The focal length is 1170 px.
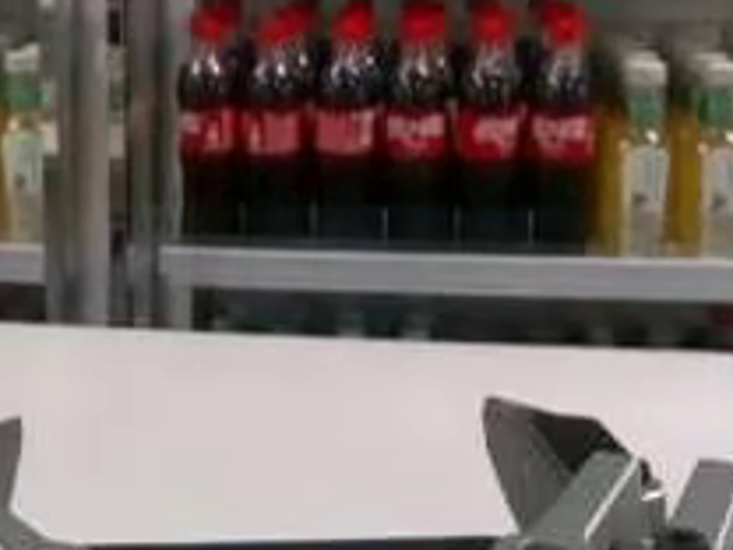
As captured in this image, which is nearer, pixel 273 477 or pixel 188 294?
pixel 273 477

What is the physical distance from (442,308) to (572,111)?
1.009ft

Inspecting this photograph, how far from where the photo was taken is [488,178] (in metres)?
1.18

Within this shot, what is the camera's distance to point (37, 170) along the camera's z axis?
3.888ft

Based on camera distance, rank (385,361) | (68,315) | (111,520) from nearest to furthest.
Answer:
(111,520) < (385,361) < (68,315)

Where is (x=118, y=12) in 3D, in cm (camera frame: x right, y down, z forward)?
(-23.9, -25.1, 108.6)

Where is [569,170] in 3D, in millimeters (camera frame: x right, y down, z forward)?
(196, -104, 1181)

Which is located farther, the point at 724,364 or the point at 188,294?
the point at 188,294

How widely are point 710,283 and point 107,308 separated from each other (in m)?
0.58

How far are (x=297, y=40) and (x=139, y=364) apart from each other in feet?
1.93

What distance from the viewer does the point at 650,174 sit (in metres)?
1.17

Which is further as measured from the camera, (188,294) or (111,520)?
(188,294)

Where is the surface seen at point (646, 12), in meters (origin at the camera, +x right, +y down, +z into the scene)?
(0.342, -0.326, 1.470)

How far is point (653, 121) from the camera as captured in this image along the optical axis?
3.818 ft

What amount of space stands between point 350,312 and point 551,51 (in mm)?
385

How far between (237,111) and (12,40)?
30.2 cm

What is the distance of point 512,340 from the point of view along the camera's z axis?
1.38 meters

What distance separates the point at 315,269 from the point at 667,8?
0.60 m

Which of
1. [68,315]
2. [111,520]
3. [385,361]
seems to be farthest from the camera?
[68,315]

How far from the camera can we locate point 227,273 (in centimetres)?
118.5

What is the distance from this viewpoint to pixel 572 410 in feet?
2.05

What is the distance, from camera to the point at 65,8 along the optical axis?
1056 mm

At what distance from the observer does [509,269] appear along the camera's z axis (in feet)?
3.86
